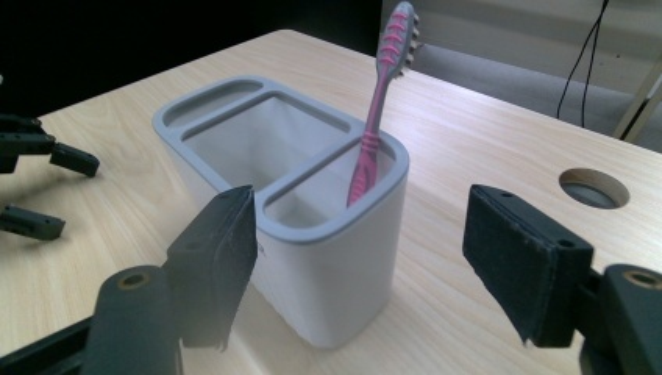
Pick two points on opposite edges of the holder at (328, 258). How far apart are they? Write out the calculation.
True size: about 17.5 cm
Edge pixels: (235, 76), (386, 301)
Size in pixels = sqrt((386 - 235)^2 + (301 - 76)^2) = 271 px
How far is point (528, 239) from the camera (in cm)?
7.2
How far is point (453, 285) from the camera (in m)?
0.23
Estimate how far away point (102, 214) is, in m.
0.31
